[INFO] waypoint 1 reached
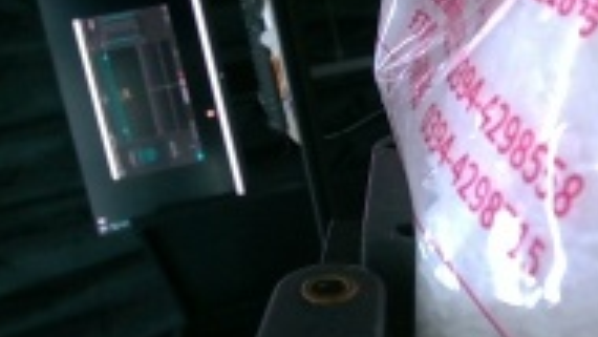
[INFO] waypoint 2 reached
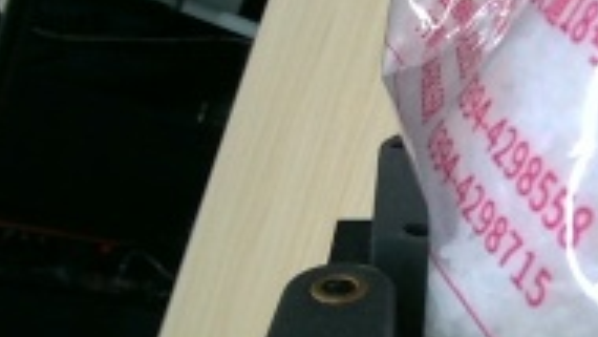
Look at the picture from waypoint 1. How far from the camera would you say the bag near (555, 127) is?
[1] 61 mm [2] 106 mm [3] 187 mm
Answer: 1
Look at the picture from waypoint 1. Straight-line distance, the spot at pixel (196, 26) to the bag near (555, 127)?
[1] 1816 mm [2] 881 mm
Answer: 1
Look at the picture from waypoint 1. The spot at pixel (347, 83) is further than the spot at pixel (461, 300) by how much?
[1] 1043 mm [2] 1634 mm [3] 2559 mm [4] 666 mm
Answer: 2
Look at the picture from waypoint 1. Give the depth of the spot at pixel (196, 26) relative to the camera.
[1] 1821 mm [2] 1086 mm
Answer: 1
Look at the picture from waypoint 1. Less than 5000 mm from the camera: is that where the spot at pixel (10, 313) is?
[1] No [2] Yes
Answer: 2
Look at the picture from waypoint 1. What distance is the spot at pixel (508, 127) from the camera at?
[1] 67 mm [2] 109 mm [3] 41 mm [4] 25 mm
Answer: 1
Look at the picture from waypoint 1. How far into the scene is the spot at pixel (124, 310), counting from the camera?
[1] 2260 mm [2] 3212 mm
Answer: 1
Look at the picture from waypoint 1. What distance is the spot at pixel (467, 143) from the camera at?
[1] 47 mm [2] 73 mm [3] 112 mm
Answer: 2
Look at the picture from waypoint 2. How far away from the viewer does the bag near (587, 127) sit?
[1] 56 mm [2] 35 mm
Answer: 1
